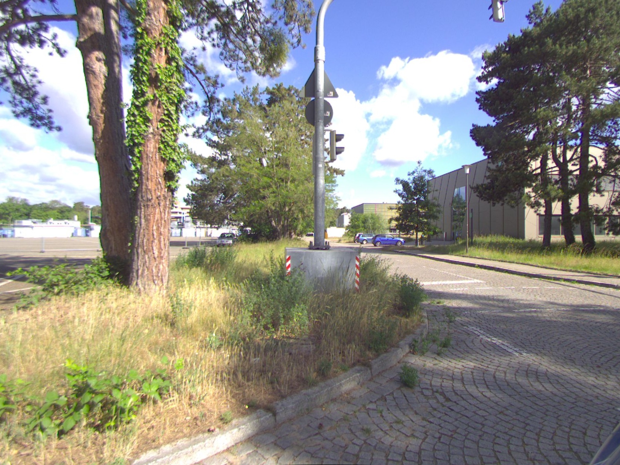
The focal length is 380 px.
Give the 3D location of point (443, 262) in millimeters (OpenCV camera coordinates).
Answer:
(6875, 1478, 19517)

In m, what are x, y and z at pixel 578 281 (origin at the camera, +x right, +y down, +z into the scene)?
(8.87, 1.54, 12.30)

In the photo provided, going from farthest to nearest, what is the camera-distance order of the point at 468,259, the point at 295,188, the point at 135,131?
1. the point at 295,188
2. the point at 468,259
3. the point at 135,131

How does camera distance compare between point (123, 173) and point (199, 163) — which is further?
point (199, 163)

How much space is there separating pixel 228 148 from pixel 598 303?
40.6 metres

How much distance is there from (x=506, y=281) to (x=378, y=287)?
6096 mm

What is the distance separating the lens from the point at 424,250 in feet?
97.3

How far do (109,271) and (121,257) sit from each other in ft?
1.18

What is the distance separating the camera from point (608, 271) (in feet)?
42.8

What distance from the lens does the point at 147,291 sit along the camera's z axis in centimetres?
705

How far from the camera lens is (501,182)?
79.6 ft

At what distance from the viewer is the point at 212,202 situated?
42.1 meters

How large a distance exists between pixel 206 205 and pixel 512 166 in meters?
30.0

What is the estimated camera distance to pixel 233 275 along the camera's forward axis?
31.5 ft

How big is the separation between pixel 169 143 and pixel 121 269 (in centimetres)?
273

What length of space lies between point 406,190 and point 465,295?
26.7 m

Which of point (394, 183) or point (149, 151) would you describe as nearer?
point (149, 151)

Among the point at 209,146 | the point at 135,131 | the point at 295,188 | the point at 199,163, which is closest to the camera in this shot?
the point at 135,131

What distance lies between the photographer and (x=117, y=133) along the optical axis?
785 cm

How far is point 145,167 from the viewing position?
276 inches

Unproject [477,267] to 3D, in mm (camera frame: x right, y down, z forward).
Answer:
(7670, 1526, 17242)

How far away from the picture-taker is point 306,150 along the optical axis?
39307 mm

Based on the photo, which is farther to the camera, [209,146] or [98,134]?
[209,146]
